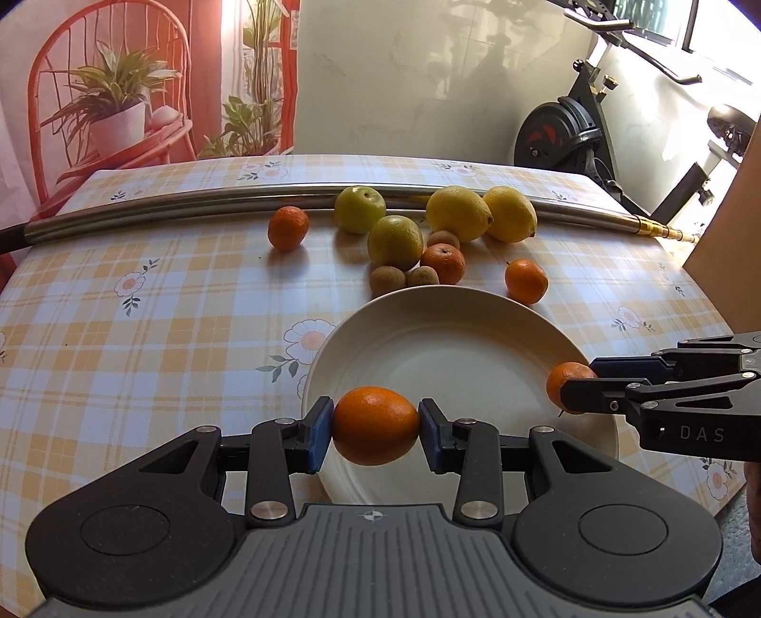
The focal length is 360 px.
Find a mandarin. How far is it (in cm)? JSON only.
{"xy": [375, 424], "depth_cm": 12.6}
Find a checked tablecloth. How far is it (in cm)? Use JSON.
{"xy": [142, 333], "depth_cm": 22.9}
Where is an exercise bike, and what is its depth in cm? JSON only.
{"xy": [570, 128], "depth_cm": 99.3}
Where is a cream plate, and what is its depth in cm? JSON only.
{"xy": [452, 342], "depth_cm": 25.1}
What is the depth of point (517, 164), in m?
1.34
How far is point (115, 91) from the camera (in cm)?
43.2
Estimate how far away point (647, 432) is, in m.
0.11
